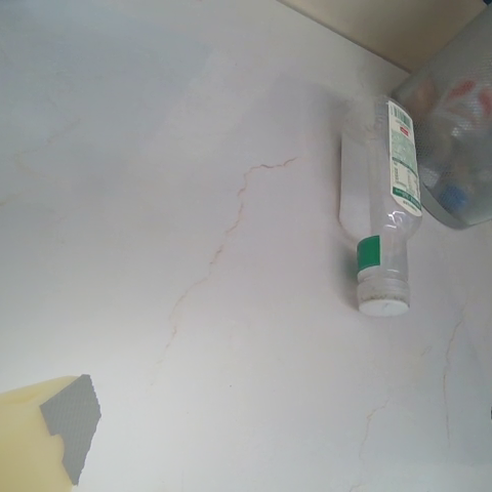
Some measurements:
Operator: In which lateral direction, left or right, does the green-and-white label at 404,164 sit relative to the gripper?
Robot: right
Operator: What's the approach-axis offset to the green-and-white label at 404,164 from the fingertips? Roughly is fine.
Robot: 275 mm
